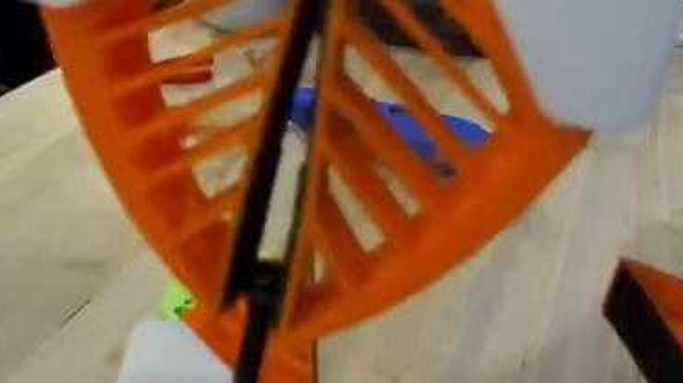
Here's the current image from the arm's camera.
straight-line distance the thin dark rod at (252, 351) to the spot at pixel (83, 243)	39.4 centimetres
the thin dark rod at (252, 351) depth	13.3 centimetres
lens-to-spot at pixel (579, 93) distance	10.2 centimetres
